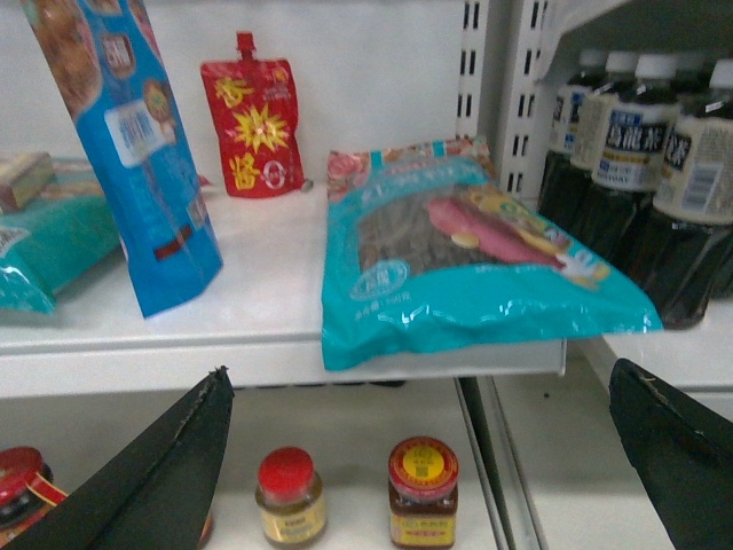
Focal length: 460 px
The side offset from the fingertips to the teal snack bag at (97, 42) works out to 167 mm to the left.
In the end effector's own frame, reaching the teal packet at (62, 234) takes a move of 242 mm to the left, 70 mm down and 242 mm forward.
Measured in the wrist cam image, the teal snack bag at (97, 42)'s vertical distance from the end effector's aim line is 58 mm up.
